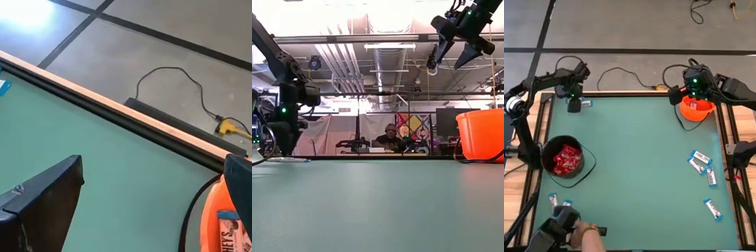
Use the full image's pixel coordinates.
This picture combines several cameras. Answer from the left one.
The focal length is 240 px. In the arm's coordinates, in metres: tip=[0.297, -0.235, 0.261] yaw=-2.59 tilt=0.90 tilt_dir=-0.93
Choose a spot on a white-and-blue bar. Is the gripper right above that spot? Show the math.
White-and-blue bar: pixel (234, 232)
Where the gripper would land: (164, 235)
Gap right in the image ~ 0.096 m
Gap up in the image ~ 0.001 m
Image right, in the arm's axes = (cos(yaw), sin(yaw)) = (cos(-2.59), sin(-2.59)) = (-0.852, -0.524)
Image up, in the arm's axes = (-sin(yaw), cos(yaw)) = (0.524, -0.852)
Move = gap right * image right + gap up * image up = 0.096 * (-0.852, -0.524) + 0.001 * (0.524, -0.852) = (-0.081, -0.051) m
Goal = tip + move = (0.297, -0.235) + (-0.081, -0.051) = (0.216, -0.286) m
Distance to move = sqrt((-0.081)**2 + (-0.051)**2) = 0.096 m
Lined up (within 0.02 m)? 0.096 >= 0.02, so no
